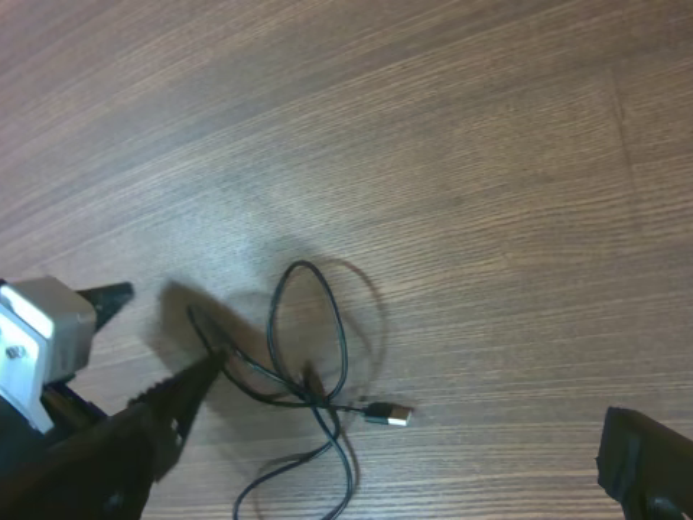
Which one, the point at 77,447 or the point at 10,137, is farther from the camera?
the point at 10,137

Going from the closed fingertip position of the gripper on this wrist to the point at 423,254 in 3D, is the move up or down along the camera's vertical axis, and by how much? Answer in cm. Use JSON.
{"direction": "up", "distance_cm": 3.8}

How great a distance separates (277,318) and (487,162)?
0.593 feet

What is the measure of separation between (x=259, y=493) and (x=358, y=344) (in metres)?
0.14

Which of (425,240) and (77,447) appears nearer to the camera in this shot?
(77,447)

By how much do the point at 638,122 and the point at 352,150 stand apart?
6.78 inches

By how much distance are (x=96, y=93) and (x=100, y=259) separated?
142 mm

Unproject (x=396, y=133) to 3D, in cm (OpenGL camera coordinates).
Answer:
(3.3, 8.2, -30.3)

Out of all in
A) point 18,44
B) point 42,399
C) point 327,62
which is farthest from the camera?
point 18,44

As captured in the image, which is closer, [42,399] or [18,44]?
[42,399]

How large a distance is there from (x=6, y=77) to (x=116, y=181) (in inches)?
6.88

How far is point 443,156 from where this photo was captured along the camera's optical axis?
289mm

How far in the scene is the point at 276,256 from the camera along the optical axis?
0.34 metres

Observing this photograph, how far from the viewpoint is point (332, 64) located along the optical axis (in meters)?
0.32

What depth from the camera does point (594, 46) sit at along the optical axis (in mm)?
252

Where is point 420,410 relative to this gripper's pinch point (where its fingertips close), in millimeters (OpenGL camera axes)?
(41, -63, -205)

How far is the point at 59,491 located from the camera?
0.07 meters

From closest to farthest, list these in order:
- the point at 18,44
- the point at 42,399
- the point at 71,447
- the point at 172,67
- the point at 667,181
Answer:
1. the point at 71,447
2. the point at 667,181
3. the point at 42,399
4. the point at 172,67
5. the point at 18,44

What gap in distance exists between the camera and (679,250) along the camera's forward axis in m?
0.24

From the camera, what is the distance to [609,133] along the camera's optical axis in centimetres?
24.9

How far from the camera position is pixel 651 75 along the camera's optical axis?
9.43 inches

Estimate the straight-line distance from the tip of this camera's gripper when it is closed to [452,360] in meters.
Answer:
0.21

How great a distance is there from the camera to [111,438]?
0.08 meters

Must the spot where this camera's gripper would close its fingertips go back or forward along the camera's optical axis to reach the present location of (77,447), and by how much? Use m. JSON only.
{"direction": "back", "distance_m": 0.019}

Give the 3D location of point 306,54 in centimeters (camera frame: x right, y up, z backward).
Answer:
(-2.7, 14.4, -32.9)

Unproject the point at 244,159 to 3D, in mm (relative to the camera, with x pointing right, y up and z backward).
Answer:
(-74, 74, -353)

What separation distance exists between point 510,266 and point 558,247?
2.9 cm
